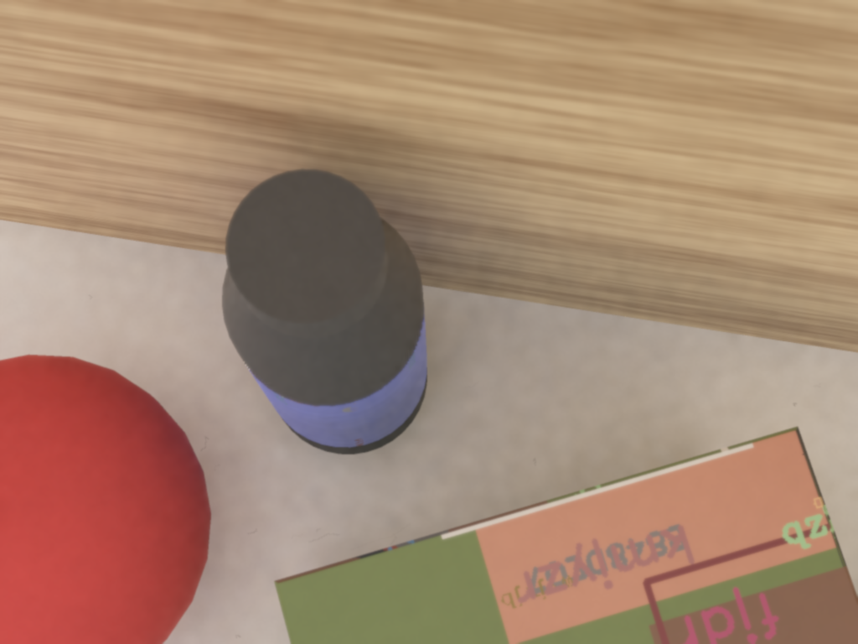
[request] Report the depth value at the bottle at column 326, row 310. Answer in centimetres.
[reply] 28.0 centimeters.
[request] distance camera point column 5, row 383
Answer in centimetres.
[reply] 34.6 centimeters.
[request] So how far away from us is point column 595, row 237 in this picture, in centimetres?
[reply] 34.7 centimeters.
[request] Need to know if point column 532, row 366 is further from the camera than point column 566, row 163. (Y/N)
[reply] Y.
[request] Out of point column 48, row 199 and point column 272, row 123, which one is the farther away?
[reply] Point column 48, row 199.
